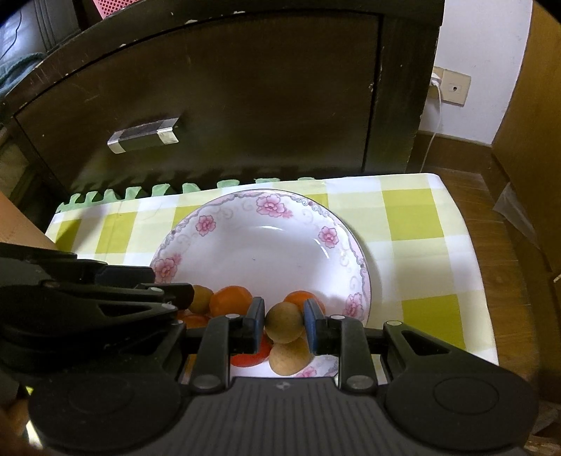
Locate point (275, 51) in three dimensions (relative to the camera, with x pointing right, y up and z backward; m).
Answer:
(-0.005, 0.147, -0.162)

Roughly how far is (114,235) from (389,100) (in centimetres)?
32.6

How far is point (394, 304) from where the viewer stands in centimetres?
19.9

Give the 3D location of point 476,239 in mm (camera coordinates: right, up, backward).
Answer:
(491, 12, -529)

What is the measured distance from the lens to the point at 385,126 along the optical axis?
208 millimetres

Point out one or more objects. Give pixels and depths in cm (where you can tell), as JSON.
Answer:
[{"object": "round brown fruit", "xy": [283, 321], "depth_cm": 13.5}, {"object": "clear handle", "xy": [143, 137]}]

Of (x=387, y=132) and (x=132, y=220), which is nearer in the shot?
(x=387, y=132)

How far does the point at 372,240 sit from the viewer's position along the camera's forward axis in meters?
0.23

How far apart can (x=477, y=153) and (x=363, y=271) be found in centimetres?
71.0

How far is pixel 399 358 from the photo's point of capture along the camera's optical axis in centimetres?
6.7

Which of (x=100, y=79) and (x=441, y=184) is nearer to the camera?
(x=100, y=79)

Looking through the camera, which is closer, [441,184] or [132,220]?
[441,184]

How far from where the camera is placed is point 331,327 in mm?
101

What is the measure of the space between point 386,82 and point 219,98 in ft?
0.47

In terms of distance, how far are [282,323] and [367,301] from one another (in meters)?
0.07

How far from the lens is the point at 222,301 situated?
0.606 ft

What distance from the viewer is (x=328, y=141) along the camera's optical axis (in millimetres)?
235

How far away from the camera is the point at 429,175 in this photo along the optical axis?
244 mm
